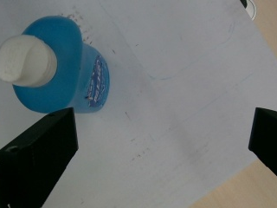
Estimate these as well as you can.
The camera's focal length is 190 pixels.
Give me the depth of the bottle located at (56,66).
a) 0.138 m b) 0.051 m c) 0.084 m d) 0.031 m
a
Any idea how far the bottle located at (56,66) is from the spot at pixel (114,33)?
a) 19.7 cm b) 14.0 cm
a
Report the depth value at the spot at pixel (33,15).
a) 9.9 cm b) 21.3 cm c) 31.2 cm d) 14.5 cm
c
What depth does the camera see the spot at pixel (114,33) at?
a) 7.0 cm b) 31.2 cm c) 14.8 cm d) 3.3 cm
b
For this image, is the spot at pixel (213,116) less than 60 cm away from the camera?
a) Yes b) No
a
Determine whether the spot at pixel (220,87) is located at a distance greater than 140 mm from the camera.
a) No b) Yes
b
